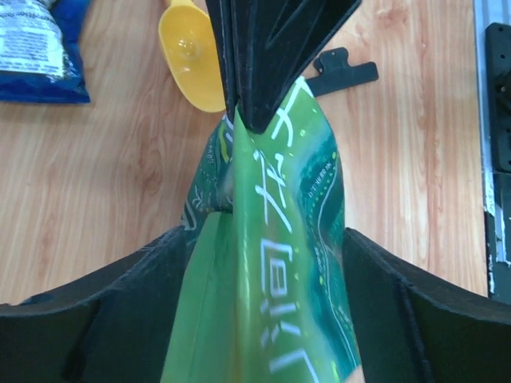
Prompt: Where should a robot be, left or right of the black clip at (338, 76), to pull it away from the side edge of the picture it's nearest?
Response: Left

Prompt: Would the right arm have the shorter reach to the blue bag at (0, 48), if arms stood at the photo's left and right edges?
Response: No

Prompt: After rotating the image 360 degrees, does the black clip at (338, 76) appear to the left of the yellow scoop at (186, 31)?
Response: No

